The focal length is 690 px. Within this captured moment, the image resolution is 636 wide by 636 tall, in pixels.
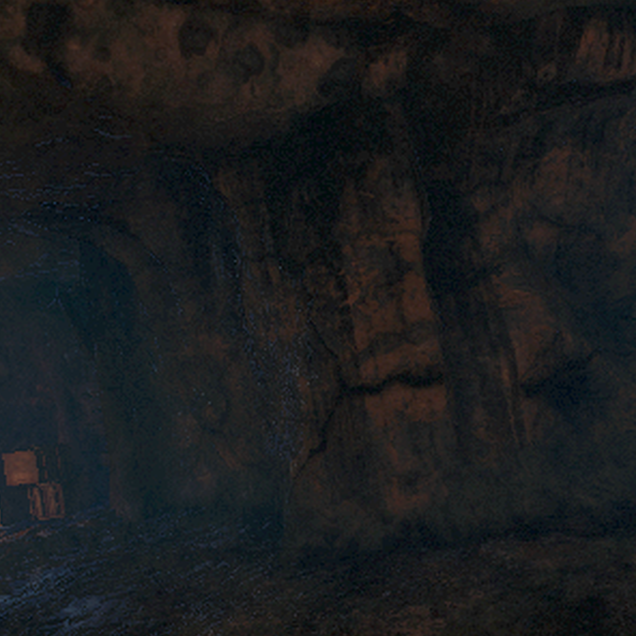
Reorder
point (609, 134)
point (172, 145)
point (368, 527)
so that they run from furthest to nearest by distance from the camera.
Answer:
point (609, 134), point (172, 145), point (368, 527)

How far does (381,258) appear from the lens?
694 cm

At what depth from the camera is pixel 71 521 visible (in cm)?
1193

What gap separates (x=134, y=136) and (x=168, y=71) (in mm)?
1038

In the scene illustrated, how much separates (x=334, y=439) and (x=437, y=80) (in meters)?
3.93

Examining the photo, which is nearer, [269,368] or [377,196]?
[377,196]

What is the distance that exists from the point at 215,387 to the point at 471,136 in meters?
4.76

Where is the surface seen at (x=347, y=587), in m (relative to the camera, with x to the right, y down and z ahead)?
(0.27, 2.35, 5.93)

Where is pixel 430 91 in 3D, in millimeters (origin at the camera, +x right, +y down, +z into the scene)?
(1233, -2418, 7327)

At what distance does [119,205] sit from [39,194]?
35.3 inches

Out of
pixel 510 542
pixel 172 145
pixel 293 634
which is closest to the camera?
pixel 293 634

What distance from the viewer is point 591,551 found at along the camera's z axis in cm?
558

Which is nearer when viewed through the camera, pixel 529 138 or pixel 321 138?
pixel 321 138

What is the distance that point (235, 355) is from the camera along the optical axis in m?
9.24

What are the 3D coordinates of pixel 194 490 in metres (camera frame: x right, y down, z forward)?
(-1.93, 2.79, 11.20)

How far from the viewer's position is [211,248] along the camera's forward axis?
908 centimetres

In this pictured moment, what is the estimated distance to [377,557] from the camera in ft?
21.8

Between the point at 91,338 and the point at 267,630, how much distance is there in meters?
7.63

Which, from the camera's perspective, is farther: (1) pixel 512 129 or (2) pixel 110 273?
(2) pixel 110 273

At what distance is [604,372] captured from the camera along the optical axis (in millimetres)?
8220

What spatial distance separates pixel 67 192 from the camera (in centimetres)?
845

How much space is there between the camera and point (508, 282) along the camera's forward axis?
25.9ft

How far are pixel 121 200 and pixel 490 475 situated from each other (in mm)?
5542
